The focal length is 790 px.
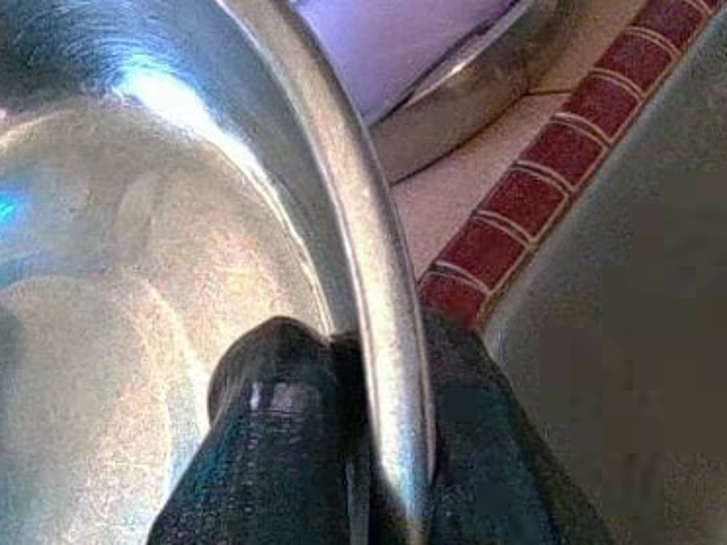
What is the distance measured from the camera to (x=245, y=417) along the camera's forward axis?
6.8 cm

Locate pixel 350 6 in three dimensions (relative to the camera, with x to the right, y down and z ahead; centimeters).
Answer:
(-0.4, -8.0, 23.7)

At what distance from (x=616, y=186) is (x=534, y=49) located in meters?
0.048

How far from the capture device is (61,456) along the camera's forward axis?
0.128m

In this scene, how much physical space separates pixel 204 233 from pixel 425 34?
0.494 feet

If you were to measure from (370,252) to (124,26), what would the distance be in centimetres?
6.8

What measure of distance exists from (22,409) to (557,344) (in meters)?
0.140

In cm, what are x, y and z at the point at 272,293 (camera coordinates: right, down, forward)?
(-1.3, 0.3, 11.1)

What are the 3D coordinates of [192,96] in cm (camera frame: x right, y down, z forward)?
(-2.7, -2.7, 11.9)

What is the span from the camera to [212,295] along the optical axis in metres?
0.118

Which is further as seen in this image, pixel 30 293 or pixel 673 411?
pixel 673 411

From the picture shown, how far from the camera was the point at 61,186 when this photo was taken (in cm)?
14.0

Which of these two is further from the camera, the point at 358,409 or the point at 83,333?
the point at 83,333

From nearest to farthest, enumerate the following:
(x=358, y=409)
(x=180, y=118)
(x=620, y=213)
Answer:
(x=358, y=409) < (x=180, y=118) < (x=620, y=213)

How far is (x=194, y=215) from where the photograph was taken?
0.123 meters

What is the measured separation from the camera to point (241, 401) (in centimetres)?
7.0

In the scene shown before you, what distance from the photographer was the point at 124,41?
0.120m

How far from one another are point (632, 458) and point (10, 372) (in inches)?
6.99

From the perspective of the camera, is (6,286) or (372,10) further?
(372,10)

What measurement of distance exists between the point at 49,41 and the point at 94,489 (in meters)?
0.075

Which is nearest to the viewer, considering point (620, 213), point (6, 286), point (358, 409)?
point (358, 409)

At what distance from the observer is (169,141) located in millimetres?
127

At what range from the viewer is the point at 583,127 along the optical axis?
233 mm
